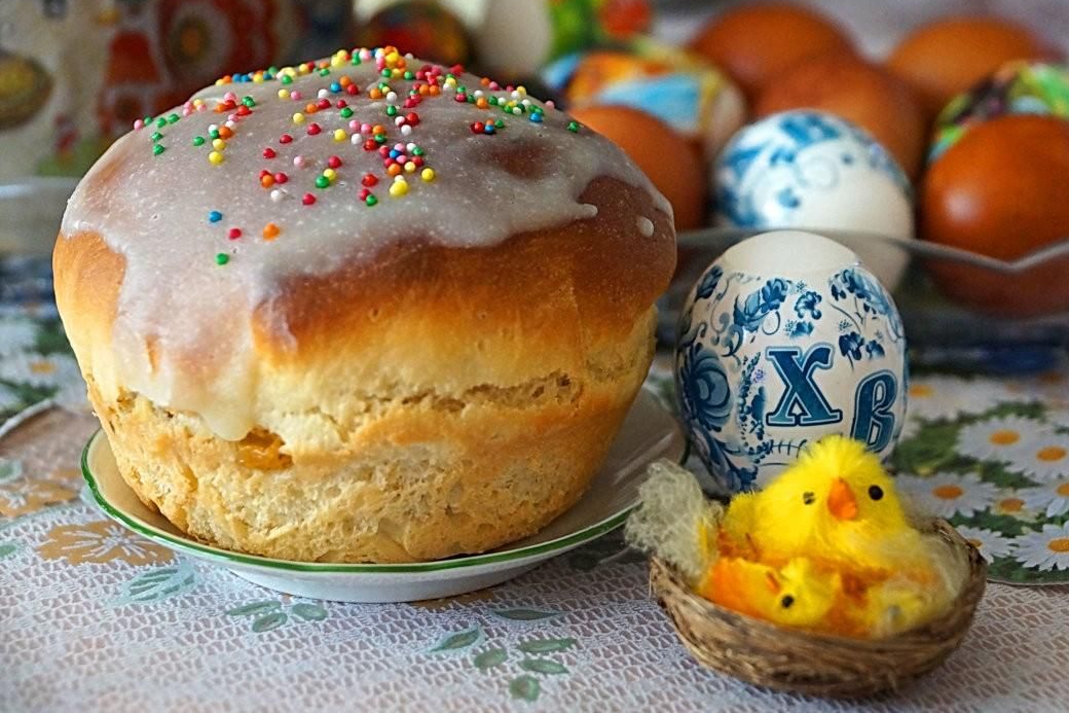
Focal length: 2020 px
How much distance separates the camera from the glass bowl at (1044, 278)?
about 551 mm
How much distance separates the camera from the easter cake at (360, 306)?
about 405 mm
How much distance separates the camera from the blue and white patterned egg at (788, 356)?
about 446 mm
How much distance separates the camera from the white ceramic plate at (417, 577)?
about 416 mm
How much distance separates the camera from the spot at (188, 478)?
about 424 mm
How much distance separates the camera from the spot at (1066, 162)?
about 566 mm
